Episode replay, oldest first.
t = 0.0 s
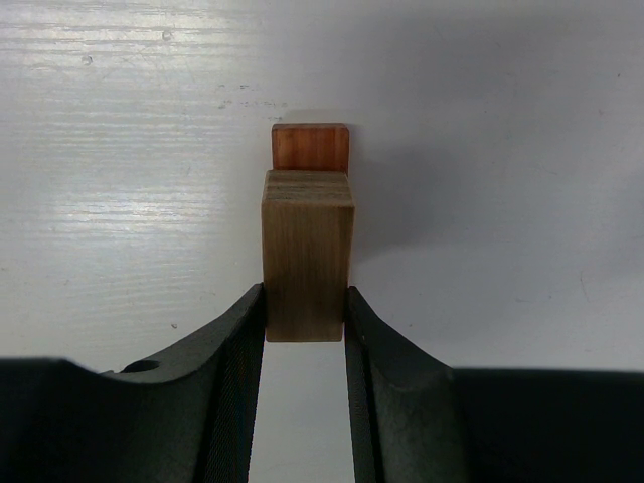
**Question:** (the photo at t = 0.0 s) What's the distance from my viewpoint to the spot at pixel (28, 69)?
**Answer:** Around 14.5 cm.

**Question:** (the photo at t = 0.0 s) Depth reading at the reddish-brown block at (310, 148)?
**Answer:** Roughly 15.3 cm from the viewpoint.

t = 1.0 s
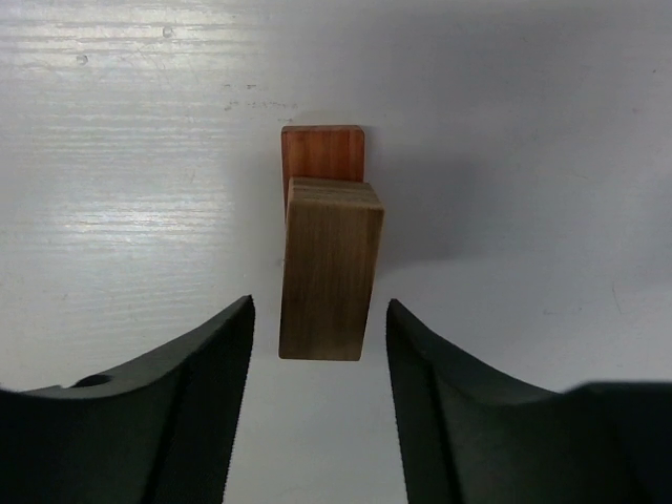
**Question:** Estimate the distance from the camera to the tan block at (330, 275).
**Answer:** 13.2 cm or so.

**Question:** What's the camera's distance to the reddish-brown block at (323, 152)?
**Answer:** Somewhere near 14.6 cm.

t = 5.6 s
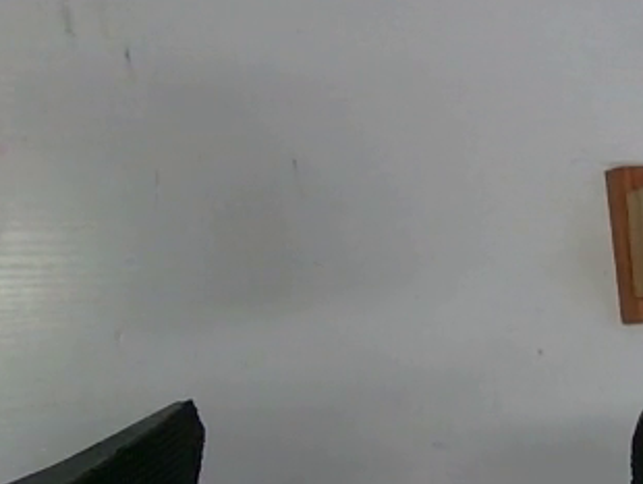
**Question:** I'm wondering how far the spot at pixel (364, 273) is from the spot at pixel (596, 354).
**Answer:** About 14.6 cm.

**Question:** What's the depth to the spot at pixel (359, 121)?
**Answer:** The spot at pixel (359, 121) sits about 41.4 cm away.

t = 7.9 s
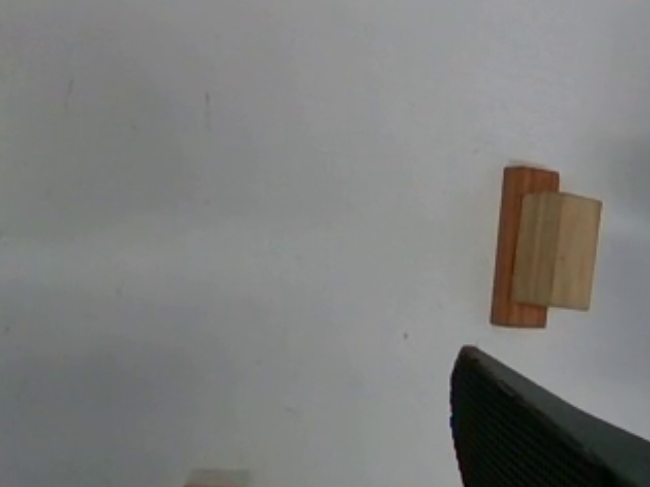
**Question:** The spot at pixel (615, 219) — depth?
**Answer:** 51.8 cm, roughly.

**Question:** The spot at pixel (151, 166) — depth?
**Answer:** Maybe 36.0 cm.

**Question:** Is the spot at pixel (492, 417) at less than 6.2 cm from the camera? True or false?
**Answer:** False.

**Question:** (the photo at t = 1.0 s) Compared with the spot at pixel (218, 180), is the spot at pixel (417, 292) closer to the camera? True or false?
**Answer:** False.

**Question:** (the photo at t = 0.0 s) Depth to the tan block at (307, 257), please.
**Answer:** Around 13.6 cm.

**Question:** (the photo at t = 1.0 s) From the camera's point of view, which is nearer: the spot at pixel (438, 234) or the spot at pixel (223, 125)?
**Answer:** Should be the spot at pixel (223, 125).

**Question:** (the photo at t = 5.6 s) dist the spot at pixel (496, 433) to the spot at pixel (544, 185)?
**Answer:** My estimate is 13.9 cm.

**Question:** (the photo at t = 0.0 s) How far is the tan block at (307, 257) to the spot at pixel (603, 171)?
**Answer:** Roughly 14.5 cm.

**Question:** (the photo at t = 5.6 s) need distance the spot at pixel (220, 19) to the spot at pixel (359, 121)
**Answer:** Best guess: 7.9 cm.

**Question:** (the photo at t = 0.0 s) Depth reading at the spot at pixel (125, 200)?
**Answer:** It's roughly 16.8 cm from the lens.

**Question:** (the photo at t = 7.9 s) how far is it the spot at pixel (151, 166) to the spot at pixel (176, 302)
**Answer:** Around 6.3 cm, point to point.

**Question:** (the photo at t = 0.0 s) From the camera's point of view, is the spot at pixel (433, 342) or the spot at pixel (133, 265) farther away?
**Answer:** The spot at pixel (433, 342) is more distant.

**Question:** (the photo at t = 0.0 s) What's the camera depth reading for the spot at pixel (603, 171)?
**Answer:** The spot at pixel (603, 171) sits about 17.8 cm away.

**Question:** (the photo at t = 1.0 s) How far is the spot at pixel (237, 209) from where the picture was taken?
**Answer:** The spot at pixel (237, 209) sits about 16.7 cm away.

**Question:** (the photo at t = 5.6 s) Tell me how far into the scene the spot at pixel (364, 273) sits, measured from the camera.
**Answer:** The depth is 40.4 cm.

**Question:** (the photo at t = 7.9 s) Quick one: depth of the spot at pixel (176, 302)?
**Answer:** 36.8 cm.

